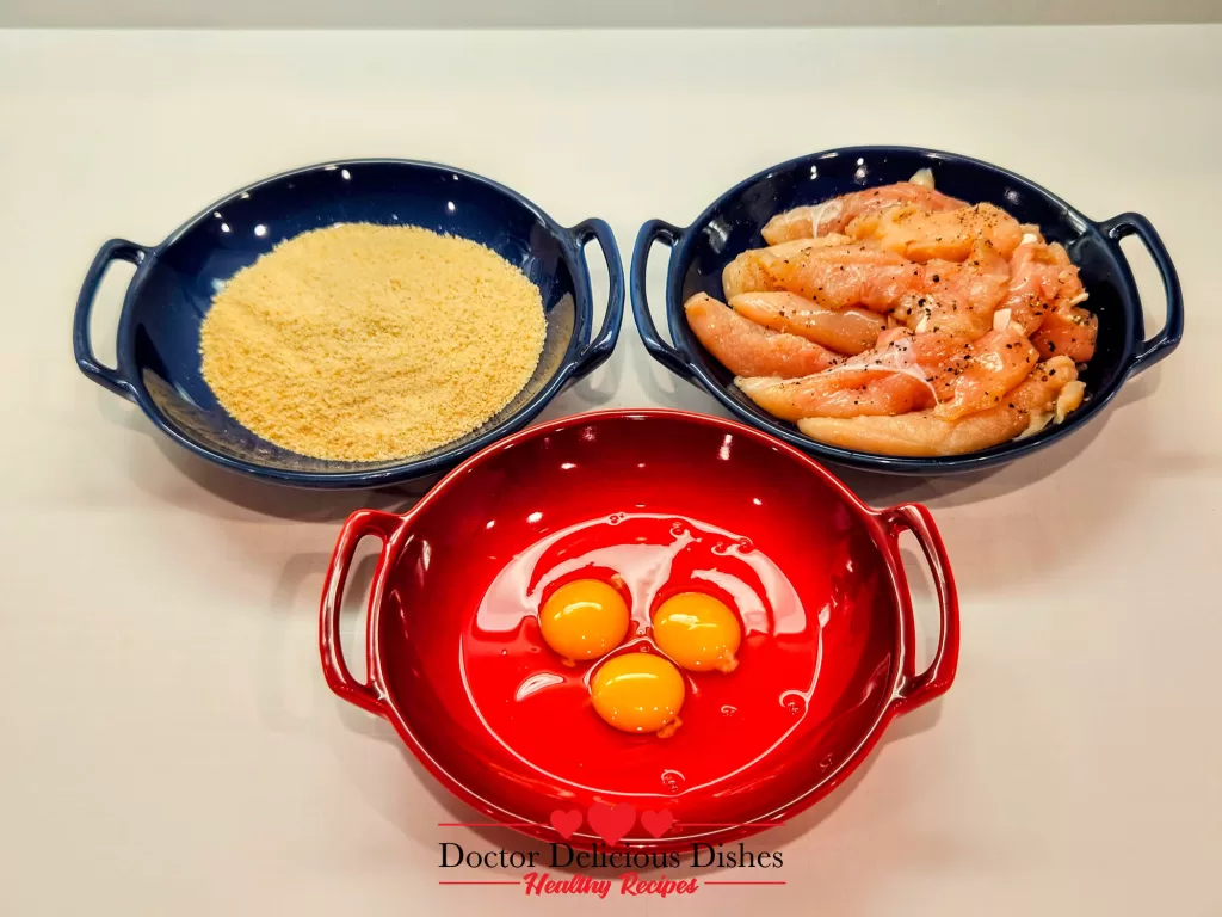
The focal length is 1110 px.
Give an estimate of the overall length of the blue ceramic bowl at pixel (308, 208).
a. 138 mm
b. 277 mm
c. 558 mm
b
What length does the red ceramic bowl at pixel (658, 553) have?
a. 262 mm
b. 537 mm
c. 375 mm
a
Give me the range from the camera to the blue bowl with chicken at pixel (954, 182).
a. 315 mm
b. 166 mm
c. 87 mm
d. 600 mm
d
